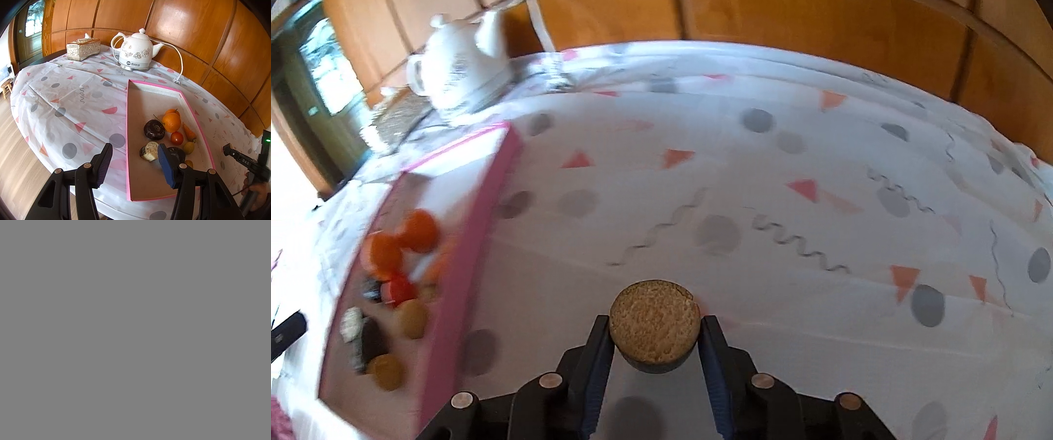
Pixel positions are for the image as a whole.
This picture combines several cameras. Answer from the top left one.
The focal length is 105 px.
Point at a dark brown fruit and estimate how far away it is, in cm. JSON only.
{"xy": [154, 130], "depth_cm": 19.8}
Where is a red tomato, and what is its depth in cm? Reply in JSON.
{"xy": [176, 138], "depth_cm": 20.1}
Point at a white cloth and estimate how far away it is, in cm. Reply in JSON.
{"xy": [71, 101], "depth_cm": 22.9}
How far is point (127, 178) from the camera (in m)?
0.13
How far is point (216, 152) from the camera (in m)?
0.23
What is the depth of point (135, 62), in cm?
39.1
